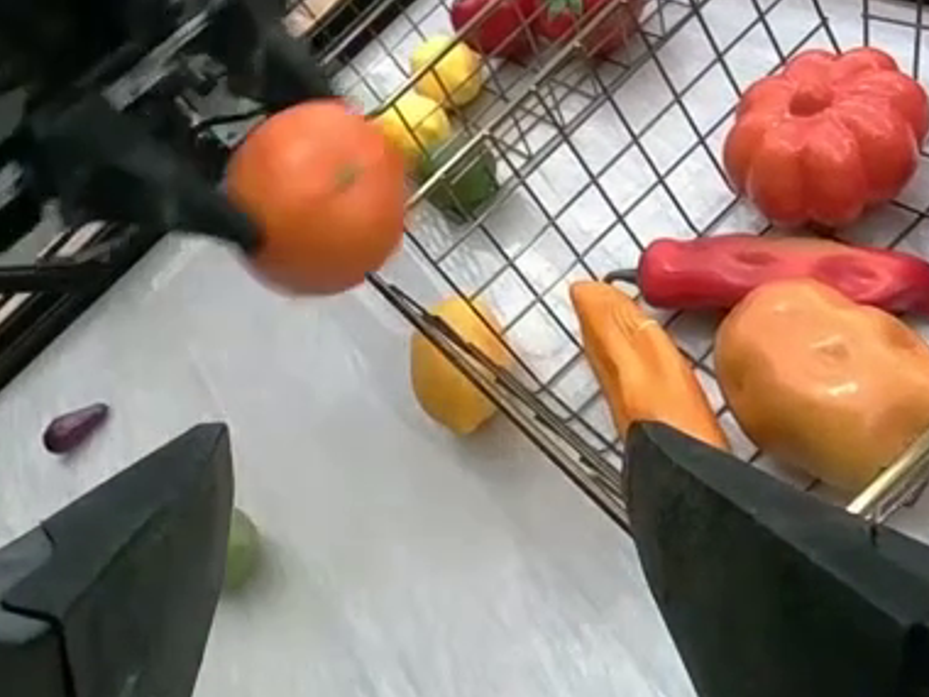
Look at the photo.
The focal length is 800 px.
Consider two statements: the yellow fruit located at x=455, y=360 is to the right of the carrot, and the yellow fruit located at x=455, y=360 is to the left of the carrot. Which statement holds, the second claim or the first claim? the second claim
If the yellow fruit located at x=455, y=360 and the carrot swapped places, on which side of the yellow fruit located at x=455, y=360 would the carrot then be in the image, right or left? left
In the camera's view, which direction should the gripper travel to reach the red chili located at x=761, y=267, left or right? right
